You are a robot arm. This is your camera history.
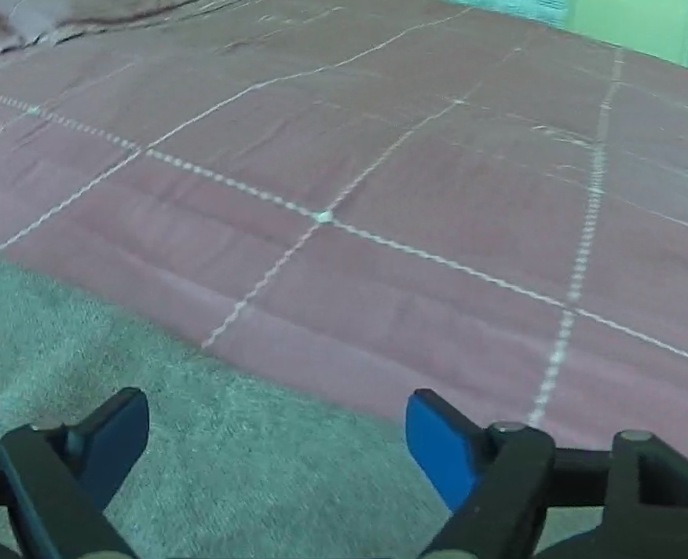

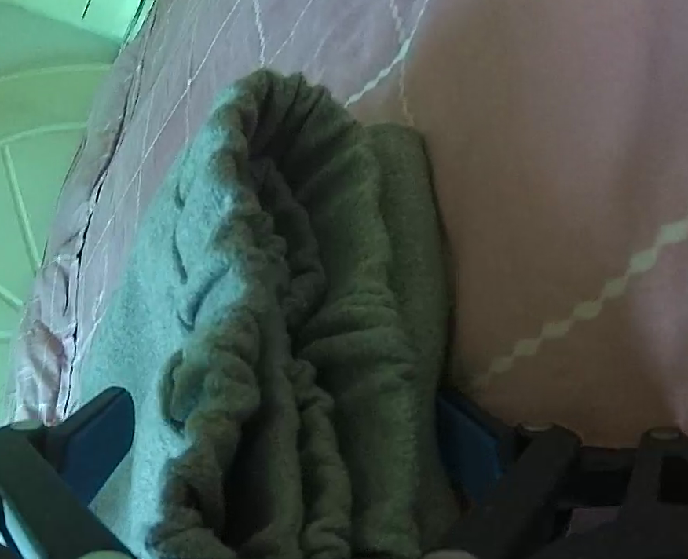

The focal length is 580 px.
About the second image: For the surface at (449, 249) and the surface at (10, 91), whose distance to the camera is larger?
surface at (10, 91)
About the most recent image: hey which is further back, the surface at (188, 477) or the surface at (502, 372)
surface at (502, 372)
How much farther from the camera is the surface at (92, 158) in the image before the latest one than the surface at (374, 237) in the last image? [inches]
10
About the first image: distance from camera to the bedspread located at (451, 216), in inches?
15
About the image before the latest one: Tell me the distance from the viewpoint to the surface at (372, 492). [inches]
9
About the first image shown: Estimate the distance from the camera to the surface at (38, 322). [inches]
10
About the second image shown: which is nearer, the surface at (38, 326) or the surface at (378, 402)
surface at (378, 402)
